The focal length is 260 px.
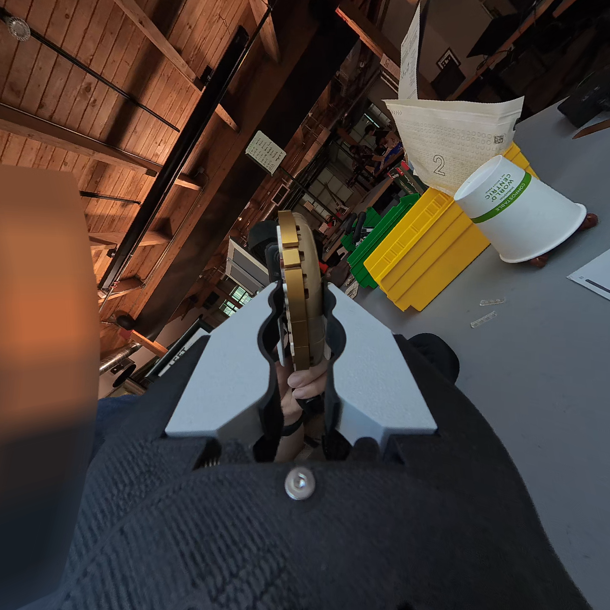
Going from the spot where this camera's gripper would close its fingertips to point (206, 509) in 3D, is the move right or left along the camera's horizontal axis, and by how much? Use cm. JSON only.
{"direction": "left", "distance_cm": 1.6}

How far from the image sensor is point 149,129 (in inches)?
131.03

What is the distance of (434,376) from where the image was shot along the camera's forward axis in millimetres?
78

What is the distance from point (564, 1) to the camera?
1.33m

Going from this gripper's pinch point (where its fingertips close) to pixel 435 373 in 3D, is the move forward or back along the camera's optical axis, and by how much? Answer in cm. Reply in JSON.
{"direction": "back", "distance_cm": 7.4}

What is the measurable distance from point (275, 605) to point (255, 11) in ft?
17.09

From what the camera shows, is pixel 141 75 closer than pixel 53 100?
No

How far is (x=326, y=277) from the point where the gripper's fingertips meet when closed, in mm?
1441

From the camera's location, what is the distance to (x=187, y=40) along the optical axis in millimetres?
2929

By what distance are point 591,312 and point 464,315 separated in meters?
0.14

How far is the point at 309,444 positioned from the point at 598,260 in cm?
68.5

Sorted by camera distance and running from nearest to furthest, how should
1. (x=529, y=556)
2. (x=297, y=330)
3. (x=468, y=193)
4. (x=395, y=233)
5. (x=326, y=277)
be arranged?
(x=529, y=556), (x=297, y=330), (x=468, y=193), (x=395, y=233), (x=326, y=277)

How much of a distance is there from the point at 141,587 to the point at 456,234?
497 millimetres

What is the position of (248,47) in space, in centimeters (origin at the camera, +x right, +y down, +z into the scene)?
(-69.9, -317.2, 315.2)

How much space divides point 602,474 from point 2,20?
3.40 m

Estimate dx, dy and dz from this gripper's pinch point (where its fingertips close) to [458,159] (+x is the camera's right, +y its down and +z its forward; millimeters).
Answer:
(266, -238, 288)

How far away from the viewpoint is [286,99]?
174.43 inches

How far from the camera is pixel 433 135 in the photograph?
0.46 metres

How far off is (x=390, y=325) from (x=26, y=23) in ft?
9.65

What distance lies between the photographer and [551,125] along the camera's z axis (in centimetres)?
52.7

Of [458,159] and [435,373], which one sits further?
[458,159]

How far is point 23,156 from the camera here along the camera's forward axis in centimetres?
234.2

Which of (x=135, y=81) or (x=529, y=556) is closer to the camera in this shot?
(x=529, y=556)

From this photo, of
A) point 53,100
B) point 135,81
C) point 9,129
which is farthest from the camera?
point 135,81

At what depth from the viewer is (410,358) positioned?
0.275 ft

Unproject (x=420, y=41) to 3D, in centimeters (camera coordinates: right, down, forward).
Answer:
(35.2, -80.1, 77.7)

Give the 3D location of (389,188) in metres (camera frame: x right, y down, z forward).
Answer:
(0.583, -0.805, 1.769)
